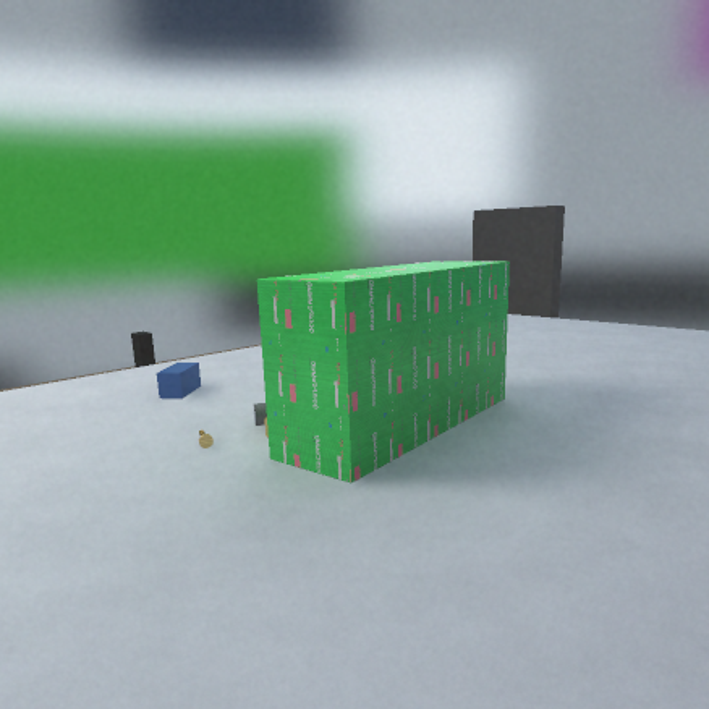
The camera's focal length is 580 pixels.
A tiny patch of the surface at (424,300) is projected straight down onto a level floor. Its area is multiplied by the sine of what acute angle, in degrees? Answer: About 0 degrees
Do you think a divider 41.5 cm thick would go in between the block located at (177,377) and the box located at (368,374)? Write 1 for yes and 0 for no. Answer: 0
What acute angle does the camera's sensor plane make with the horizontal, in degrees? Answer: About 79 degrees
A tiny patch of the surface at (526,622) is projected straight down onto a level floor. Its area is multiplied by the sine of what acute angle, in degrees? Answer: About 90 degrees
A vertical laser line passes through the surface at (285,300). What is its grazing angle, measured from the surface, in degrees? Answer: About 0 degrees
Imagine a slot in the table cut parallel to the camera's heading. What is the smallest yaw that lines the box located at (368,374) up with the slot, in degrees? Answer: About 39 degrees
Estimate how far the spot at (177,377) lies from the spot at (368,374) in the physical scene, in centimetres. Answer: About 31.4 cm
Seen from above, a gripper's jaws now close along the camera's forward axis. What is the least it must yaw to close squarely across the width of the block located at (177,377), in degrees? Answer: About 83 degrees
